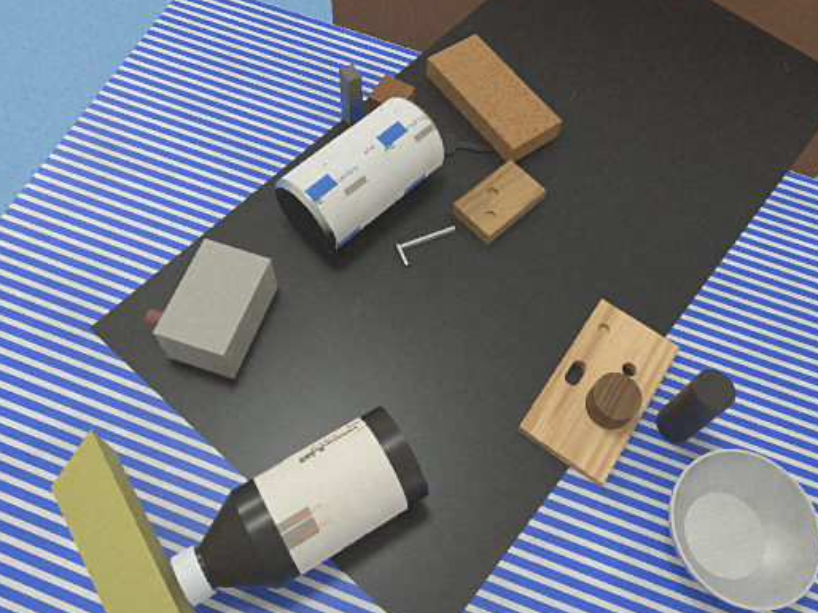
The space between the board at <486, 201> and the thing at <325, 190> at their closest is 30mm.
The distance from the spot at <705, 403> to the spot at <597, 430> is 83mm.
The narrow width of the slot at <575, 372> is 11mm.
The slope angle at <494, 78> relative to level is 0 deg.
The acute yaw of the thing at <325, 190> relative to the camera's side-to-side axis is 45 deg.
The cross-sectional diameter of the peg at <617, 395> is 33mm.
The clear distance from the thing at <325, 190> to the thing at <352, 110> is 22mm.
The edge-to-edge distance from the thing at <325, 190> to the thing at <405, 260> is 26mm.
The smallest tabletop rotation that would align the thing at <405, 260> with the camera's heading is 62 deg.
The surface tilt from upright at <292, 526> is 70 deg.
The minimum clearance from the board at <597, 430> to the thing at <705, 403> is 9mm.
